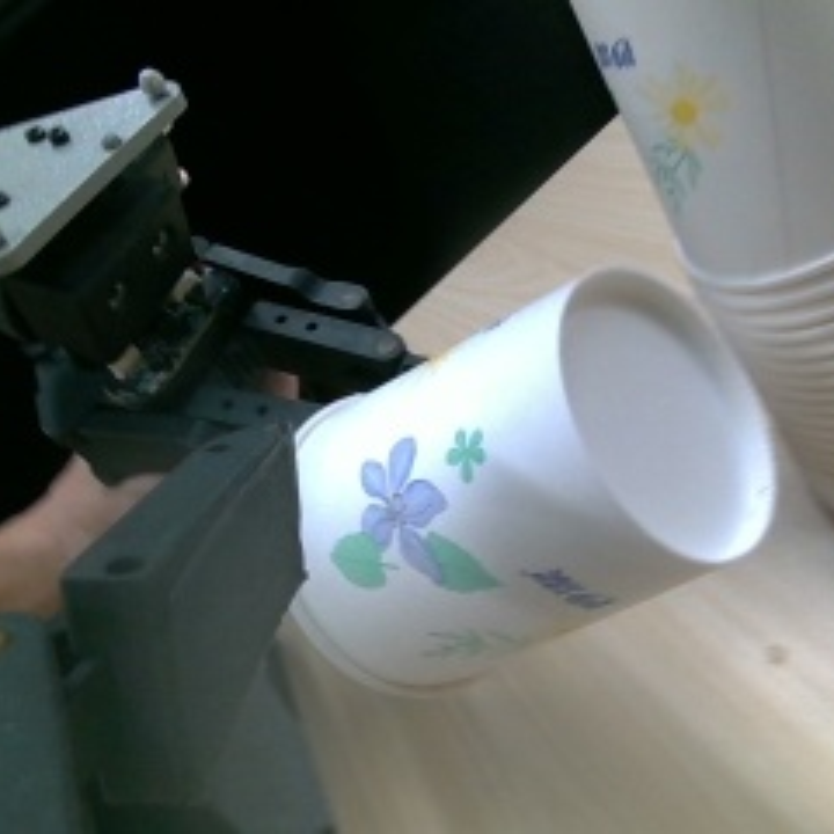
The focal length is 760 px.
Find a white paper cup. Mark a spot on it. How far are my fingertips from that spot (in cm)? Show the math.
Where the fingertips would meet: pixel (569, 460), depth: about 11.2 cm
White paper cup: pixel (543, 477), depth: about 11.1 cm
Ahead = object depth - fingertip depth = 11.1 - 11.2 = -0.1 cm
Right of the fingertips: about -0.4 cm
Down from the fingertips: about 0.3 cm
Distance = sqrt(ahead^2 + right^2 + down^2) = sqrt((-0.1)^2 + (-0.4)^2 + 0.3^2) = 0.5 cm
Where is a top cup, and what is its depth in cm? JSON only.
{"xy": [780, 95], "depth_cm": 14.9}
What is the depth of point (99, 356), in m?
0.186
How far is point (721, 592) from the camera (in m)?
0.248
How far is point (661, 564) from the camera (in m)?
0.116
